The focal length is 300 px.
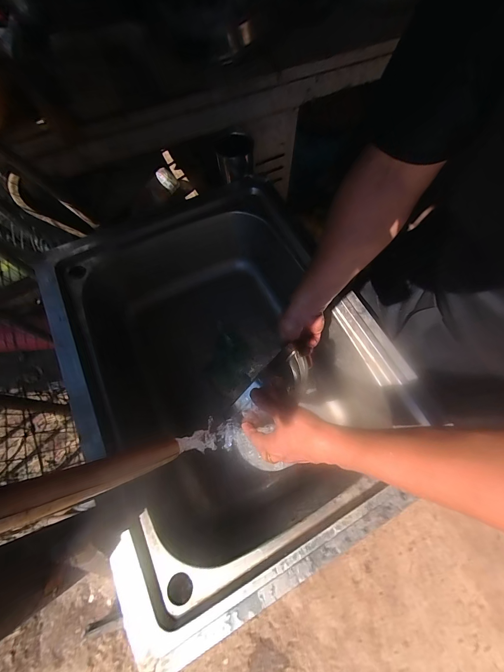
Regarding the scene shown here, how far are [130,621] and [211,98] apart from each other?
84.8 cm

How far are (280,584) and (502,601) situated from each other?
3.470 ft

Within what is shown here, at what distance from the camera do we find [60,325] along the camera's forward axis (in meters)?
0.517

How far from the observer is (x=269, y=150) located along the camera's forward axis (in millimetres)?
748

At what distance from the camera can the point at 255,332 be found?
705mm

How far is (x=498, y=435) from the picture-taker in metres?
0.250

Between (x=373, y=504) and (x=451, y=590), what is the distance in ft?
2.982

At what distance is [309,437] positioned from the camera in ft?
1.141

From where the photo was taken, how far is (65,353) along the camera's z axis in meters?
0.490

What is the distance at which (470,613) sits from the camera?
951 mm

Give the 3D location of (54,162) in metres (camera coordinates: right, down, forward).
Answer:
(-0.366, -0.327, 0.534)

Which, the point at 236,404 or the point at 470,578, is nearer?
the point at 236,404

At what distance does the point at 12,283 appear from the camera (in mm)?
1069

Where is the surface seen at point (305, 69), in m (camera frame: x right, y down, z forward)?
(0.120, -0.595, 0.600)

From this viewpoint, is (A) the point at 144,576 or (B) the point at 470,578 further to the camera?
(B) the point at 470,578

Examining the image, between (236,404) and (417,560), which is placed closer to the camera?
(236,404)

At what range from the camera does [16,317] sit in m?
1.210

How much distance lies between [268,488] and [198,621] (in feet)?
0.706

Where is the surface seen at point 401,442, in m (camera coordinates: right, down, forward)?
(0.144, 0.100, 0.290)

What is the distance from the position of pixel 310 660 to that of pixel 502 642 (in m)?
0.564

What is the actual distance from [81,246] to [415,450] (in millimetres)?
620

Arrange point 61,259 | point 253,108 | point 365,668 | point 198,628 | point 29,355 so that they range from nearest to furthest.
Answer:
point 198,628 < point 61,259 < point 253,108 < point 365,668 < point 29,355

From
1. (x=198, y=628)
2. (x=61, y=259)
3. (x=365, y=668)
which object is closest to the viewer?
(x=198, y=628)
